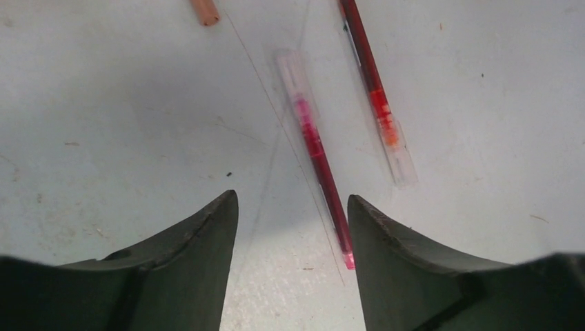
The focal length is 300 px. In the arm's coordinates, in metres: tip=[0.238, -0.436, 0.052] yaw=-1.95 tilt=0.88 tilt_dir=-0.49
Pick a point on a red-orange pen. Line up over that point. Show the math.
Red-orange pen: at (388, 125)
Going straight down, the gripper lands at: (283, 194)
Gap right in the picture ≈ 0.067 m
Gap up in the picture ≈ 0.043 m
Picture right, in the arm's axes = (cos(yaw), sin(yaw)) = (cos(-1.95), sin(-1.95)) = (-0.370, -0.929)
Picture up, in the arm's axes = (-sin(yaw), cos(yaw)) = (0.929, -0.370)
Move = gap right × picture right + gap up × picture up = 0.067 × (-0.370, -0.929) + 0.043 × (0.929, -0.370) = (0.015, -0.078) m
New position = tip + move = (0.238, -0.436) + (0.015, -0.078) = (0.253, -0.514) m
Length of the move = √(0.015² + (-0.078)²) = 0.079 m
Lined up before the move (within 0.02 m)? 0.079 ≥ 0.02, so no
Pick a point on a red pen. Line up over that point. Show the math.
Red pen: at (289, 60)
Going straight down, the gripper lands at: (283, 194)
Gap right in the picture ≈ 0.004 m
Gap up in the picture ≈ 0.084 m
Picture right, in the arm's axes = (cos(yaw), sin(yaw)) = (cos(-1.95), sin(-1.95)) = (-0.370, -0.929)
Picture up, in the arm's axes = (-sin(yaw), cos(yaw)) = (0.929, -0.370)
Move = gap right × picture right + gap up × picture up = 0.004 × (-0.370, -0.929) + 0.084 × (0.929, -0.370) = (0.077, -0.035) m
New position = tip + move = (0.238, -0.436) + (0.077, -0.035) = (0.315, -0.471) m
Length of the move = √(0.077² + (-0.035)²) = 0.085 m
Lined up before the move (within 0.02 m)? 0.085 ≥ 0.02, so no
